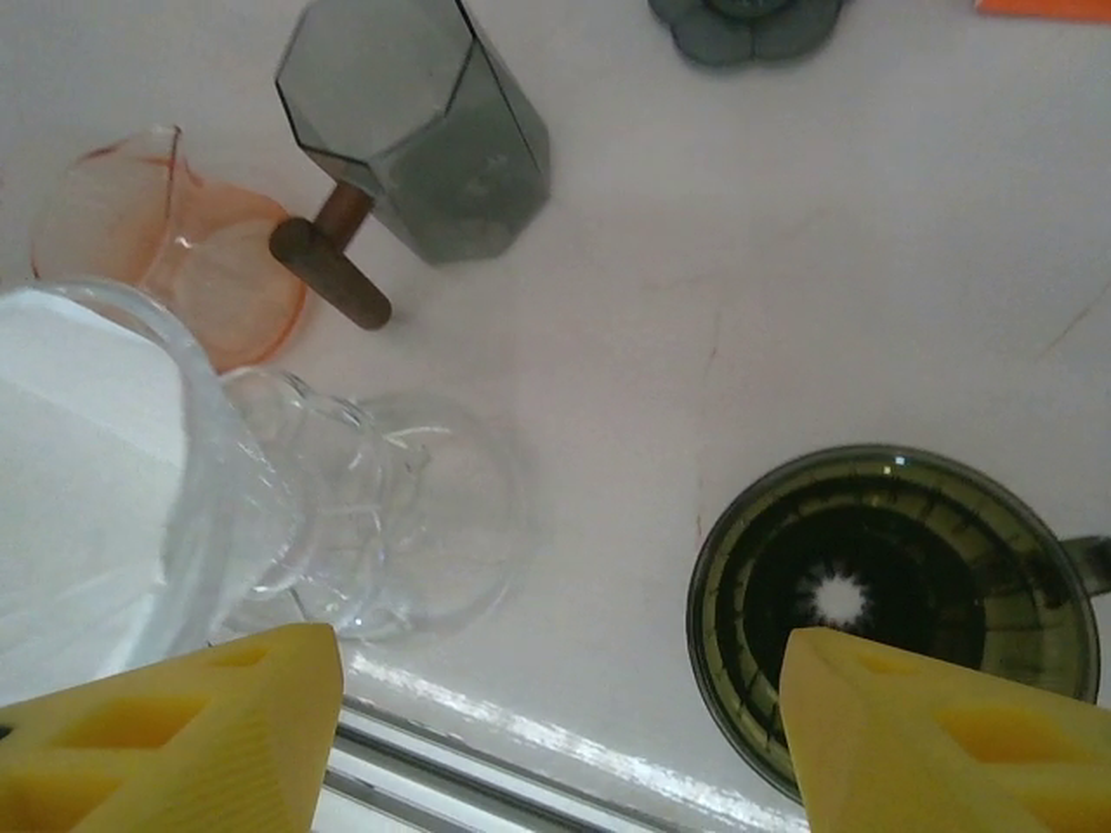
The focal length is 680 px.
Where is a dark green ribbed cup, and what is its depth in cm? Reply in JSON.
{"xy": [894, 608], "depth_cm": 25.2}
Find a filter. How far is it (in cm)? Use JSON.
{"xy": [78, 478], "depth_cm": 14.7}
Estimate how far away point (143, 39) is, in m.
0.422
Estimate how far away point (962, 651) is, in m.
0.216
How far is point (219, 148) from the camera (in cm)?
39.1
